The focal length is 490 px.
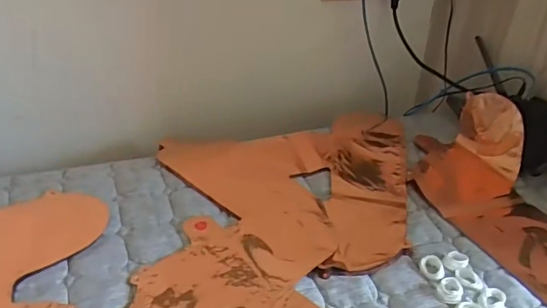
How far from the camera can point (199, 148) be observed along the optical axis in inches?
30.71

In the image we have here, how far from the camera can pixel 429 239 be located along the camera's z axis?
60.6 cm

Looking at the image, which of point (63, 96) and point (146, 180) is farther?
point (63, 96)

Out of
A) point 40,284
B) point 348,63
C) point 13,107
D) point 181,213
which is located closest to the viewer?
point 40,284

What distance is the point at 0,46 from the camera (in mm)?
771

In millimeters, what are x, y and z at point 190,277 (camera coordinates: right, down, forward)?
(-92, 139, 546)

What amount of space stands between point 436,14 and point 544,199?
1.386 ft

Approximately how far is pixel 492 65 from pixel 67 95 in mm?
698

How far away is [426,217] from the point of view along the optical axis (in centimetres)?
64.3

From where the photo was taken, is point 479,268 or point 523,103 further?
point 523,103

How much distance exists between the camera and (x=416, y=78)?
1.01 m

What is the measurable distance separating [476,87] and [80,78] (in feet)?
2.13

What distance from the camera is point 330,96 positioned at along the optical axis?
0.90 metres

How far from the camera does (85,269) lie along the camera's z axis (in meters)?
0.56

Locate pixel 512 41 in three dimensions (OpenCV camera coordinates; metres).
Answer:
(0.376, -0.176, 0.763)

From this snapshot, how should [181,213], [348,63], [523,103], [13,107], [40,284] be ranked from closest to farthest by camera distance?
1. [40,284]
2. [181,213]
3. [523,103]
4. [13,107]
5. [348,63]

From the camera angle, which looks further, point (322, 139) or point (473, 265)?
point (322, 139)

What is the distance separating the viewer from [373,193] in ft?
2.23

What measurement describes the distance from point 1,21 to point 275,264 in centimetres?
54.9

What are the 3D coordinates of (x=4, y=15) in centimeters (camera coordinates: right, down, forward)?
(-39.1, -20.0, 76.8)

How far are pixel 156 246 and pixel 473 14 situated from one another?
638 mm

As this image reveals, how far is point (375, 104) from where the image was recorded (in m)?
0.90

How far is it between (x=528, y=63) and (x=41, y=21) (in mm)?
747
